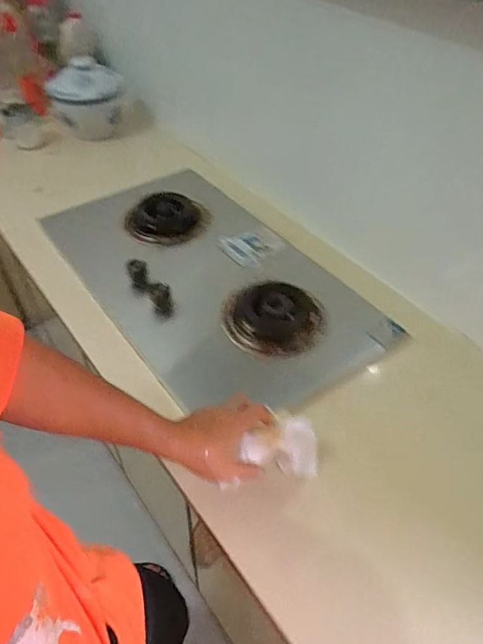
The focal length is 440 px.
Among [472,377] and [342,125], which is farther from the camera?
[342,125]

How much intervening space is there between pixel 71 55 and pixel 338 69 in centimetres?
82.9

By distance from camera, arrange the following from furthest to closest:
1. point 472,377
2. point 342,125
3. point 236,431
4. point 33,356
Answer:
point 342,125, point 472,377, point 236,431, point 33,356

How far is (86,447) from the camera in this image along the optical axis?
4.958 feet

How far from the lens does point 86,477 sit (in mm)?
1486

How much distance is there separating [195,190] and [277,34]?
0.359 m

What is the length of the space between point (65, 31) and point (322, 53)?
814 millimetres

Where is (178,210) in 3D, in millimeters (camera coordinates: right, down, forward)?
(-150, -247, 1070)

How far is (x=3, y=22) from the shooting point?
4.461 feet

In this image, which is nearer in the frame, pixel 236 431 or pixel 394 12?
pixel 236 431

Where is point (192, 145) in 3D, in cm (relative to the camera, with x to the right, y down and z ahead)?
(-15.5, -51.8, 142.9)

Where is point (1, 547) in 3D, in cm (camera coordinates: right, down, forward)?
(-13.3, 12.4, 22.0)

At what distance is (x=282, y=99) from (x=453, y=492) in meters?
0.963

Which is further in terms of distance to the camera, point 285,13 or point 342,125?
point 342,125

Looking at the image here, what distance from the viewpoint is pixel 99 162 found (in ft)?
4.532

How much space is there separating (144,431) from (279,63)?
925mm

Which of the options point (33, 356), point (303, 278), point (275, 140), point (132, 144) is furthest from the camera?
point (132, 144)

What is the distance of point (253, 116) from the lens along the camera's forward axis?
4.044 ft

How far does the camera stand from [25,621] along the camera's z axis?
22.0 centimetres

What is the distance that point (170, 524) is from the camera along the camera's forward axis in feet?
4.163

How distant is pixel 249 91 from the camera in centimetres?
120.5

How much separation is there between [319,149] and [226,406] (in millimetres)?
871

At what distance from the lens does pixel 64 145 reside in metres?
1.319
